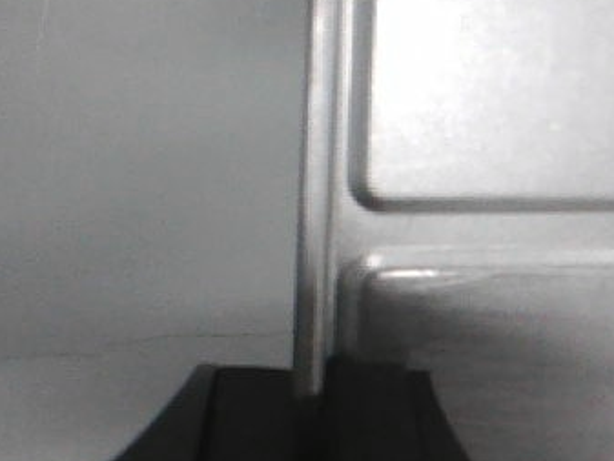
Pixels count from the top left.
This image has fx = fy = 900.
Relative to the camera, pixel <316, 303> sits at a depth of 117 millimeters.
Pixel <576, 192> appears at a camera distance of 130 millimeters.
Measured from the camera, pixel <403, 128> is 121 millimeters away.
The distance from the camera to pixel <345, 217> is 120 millimeters.
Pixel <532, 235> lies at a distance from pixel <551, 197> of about 6 millimeters.
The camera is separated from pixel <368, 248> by 122 millimeters.
